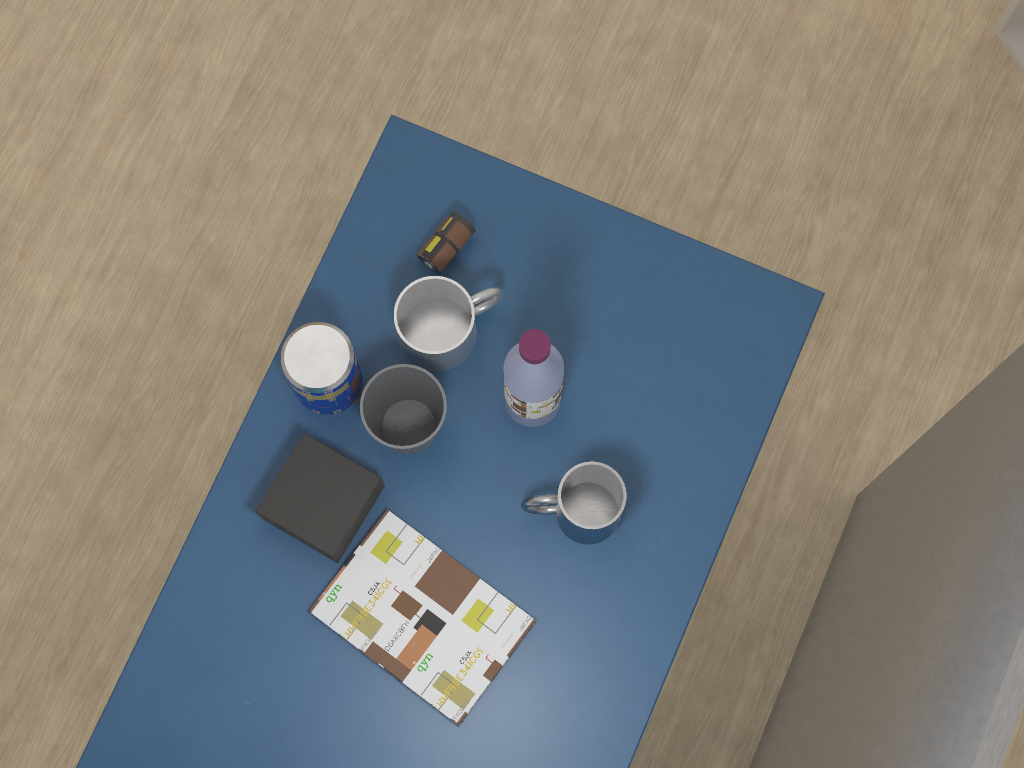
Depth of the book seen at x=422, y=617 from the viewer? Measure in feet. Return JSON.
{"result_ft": 5.9}
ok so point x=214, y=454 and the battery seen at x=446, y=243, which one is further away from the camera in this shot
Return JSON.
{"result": "point x=214, y=454"}
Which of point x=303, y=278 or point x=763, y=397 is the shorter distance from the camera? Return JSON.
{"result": "point x=763, y=397"}
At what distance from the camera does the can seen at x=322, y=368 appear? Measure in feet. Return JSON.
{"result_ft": 5.8}
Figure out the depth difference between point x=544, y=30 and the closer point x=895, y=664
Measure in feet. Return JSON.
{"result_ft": 3.7}
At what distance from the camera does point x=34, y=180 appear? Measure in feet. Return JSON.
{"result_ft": 9.4}
